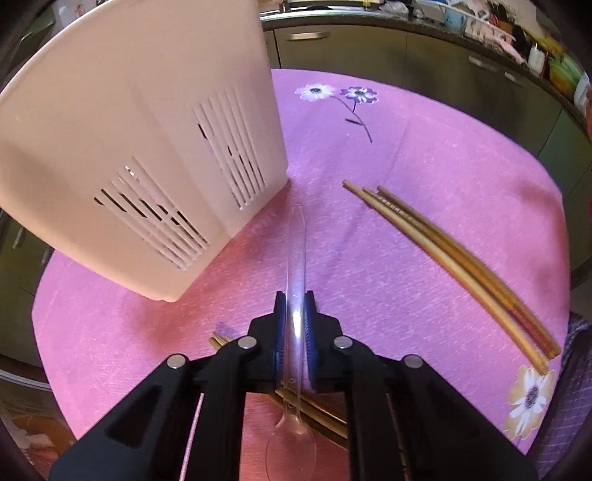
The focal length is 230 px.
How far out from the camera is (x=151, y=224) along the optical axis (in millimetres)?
91

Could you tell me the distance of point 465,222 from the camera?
0.138 meters

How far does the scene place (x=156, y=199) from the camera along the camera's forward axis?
0.283 feet

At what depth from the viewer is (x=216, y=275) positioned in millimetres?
145

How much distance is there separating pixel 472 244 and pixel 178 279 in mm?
204

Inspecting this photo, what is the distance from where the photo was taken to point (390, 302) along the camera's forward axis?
12.2cm

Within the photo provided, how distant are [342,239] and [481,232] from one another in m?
0.115

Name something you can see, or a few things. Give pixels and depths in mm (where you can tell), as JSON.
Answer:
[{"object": "clear spoon", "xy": [296, 259]}, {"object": "white holder", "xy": [130, 148], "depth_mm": 63}]

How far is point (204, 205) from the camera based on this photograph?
114 mm

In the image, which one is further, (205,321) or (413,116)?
(413,116)

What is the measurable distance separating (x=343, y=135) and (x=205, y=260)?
0.537ft

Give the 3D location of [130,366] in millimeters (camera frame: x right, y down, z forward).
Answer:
(-122, 92, 118)

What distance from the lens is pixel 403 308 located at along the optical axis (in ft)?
0.391

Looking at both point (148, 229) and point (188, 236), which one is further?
point (188, 236)

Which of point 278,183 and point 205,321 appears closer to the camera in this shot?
point 205,321

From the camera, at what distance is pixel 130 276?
9.4 cm

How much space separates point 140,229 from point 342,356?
0.100 meters

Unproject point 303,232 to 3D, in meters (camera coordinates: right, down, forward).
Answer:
(0.007, -0.007, 0.151)
